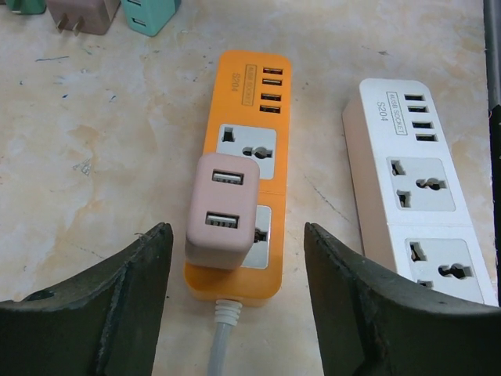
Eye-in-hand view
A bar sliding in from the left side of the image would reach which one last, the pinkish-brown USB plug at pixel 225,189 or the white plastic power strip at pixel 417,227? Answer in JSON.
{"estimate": "the white plastic power strip"}

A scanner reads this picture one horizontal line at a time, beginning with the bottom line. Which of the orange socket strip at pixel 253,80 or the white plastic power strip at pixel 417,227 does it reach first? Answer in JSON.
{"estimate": "the white plastic power strip"}

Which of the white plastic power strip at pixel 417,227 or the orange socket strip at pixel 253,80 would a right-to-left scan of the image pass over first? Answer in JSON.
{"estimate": "the white plastic power strip"}

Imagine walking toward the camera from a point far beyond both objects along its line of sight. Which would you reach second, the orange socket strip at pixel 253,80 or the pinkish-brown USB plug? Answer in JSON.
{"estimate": "the pinkish-brown USB plug"}

